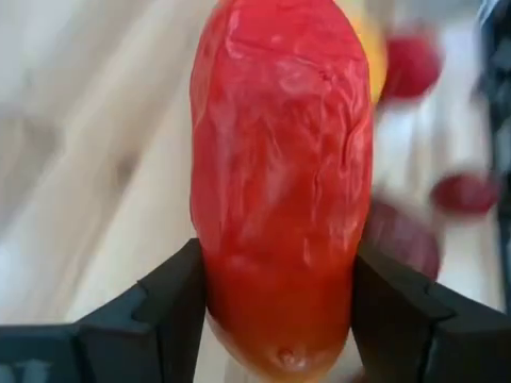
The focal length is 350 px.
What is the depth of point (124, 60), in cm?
23.5
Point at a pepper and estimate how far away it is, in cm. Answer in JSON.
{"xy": [280, 101], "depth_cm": 8.1}
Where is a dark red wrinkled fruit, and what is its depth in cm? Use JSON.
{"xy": [465, 193], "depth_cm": 27.4}
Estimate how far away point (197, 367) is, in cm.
18.5
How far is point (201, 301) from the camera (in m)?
0.09
